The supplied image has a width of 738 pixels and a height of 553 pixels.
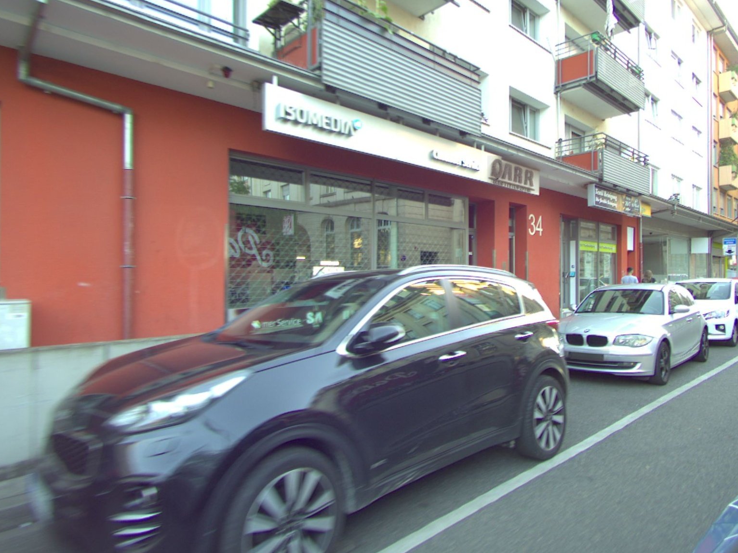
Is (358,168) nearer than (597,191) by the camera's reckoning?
Yes

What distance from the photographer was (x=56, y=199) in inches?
224

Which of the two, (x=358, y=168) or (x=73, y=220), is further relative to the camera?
(x=358, y=168)

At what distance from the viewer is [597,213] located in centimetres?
1658

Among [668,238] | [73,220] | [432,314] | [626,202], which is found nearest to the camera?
[432,314]

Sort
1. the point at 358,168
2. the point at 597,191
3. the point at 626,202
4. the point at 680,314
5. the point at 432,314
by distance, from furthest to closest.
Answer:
the point at 626,202, the point at 597,191, the point at 358,168, the point at 680,314, the point at 432,314

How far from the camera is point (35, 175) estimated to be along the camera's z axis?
554 centimetres

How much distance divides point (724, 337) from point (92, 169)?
1244 cm

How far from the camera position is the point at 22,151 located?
5462 mm

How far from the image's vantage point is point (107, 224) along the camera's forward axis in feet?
19.9

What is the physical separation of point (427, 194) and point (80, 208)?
689 centimetres

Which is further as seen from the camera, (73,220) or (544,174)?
(544,174)

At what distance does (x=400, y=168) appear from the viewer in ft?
32.0

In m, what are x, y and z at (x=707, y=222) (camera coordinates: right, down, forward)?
(17.91, -2.74, 25.62)

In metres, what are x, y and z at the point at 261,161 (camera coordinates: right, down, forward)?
(-1.75, -1.81, 7.72)

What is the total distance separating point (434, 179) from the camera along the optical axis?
414 inches

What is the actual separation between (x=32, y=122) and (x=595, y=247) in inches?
646

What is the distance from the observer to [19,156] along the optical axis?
543 centimetres

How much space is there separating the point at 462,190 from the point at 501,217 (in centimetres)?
173

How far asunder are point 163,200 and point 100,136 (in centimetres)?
106

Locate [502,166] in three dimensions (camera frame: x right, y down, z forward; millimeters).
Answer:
(2803, -2235, 10122)

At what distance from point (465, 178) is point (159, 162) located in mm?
7114

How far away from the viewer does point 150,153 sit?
6.42m
